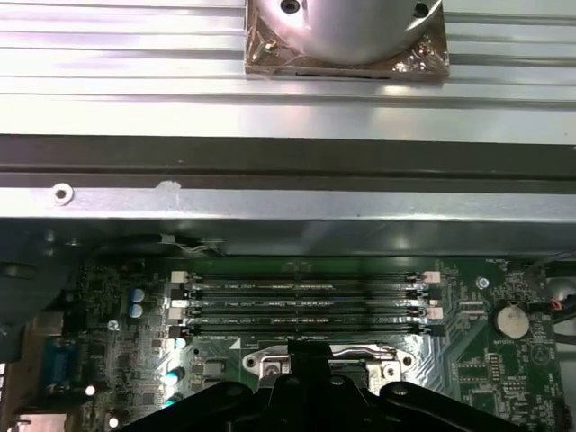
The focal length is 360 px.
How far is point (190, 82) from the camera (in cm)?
26.8
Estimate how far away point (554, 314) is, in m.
0.237
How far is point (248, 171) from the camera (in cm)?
8.0
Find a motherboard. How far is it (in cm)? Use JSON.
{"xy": [160, 328], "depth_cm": 21.7}
